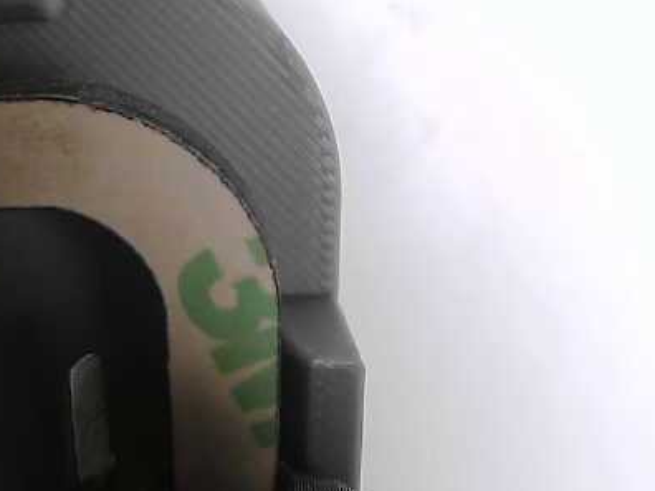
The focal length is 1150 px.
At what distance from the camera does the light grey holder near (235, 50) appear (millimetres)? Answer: approx. 131 mm
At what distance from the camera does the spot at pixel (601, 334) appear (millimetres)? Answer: approx. 206 mm
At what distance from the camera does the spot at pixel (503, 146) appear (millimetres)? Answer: approx. 192 mm
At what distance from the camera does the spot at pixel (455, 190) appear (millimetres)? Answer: approx. 194 mm
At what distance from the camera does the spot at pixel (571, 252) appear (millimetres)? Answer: approx. 200 mm
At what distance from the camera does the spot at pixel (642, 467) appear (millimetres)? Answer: approx. 216 mm
